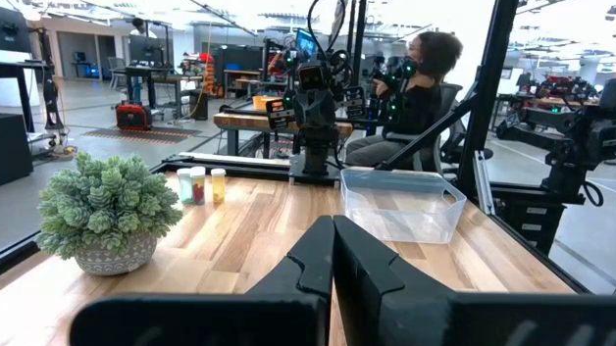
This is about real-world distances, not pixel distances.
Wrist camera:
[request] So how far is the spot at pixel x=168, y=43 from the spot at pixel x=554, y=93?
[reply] Approx. 5.45 m.
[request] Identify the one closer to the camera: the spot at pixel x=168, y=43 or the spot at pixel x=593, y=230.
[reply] The spot at pixel x=593, y=230.
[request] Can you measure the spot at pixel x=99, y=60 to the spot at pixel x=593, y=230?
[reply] Approx. 6.39 m.
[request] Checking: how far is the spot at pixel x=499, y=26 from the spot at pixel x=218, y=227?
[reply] Approx. 0.67 m.
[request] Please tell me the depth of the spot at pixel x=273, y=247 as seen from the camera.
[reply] Approx. 0.47 m.
